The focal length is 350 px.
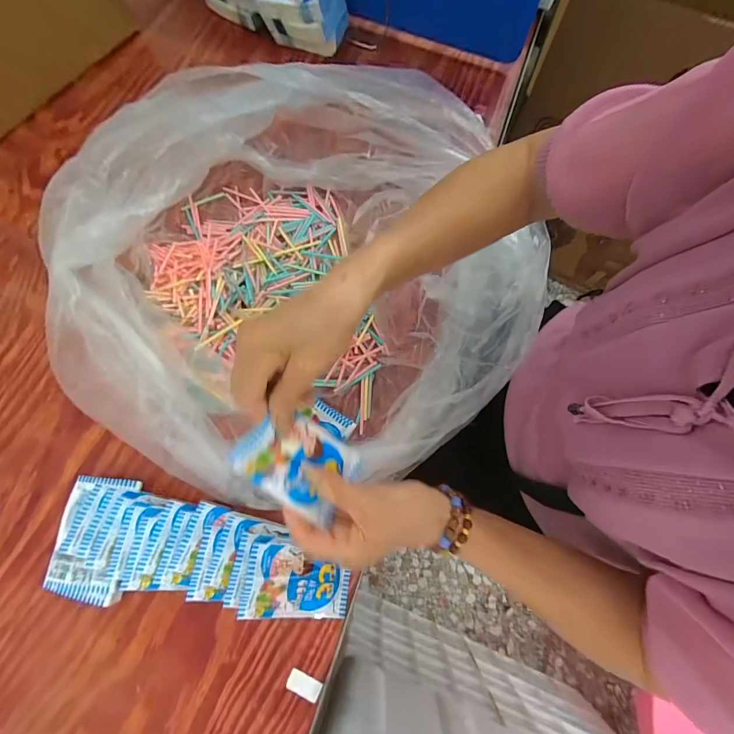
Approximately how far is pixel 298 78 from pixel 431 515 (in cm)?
44.7

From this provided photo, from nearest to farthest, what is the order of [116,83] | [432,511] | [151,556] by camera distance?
[432,511]
[151,556]
[116,83]

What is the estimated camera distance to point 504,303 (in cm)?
42.5

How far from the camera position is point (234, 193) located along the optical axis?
48.2cm

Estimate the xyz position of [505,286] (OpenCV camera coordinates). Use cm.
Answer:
(16.8, -9.7, 42.5)

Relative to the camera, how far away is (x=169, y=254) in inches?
16.91

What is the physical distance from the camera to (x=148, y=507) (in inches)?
13.37

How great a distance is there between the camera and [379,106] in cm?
39.2

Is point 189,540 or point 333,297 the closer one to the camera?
point 333,297

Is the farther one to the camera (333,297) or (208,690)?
(208,690)

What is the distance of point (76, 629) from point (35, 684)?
0.053 m

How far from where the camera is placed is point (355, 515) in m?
0.275

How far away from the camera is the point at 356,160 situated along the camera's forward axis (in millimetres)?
436

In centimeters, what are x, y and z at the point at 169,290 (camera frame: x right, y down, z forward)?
(-22.5, -8.7, 40.0)

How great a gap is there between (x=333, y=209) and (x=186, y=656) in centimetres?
53.3

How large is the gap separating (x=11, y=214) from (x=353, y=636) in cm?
88.0

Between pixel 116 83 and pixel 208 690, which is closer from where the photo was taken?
pixel 208 690

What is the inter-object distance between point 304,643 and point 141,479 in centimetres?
24.1

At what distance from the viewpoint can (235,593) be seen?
0.326 m

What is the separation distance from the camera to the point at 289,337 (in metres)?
0.235

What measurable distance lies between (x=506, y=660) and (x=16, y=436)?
1.061 metres

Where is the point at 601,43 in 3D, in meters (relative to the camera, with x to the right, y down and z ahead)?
(0.418, -0.577, 0.624)

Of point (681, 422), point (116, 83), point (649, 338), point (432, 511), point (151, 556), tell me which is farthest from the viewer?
point (116, 83)
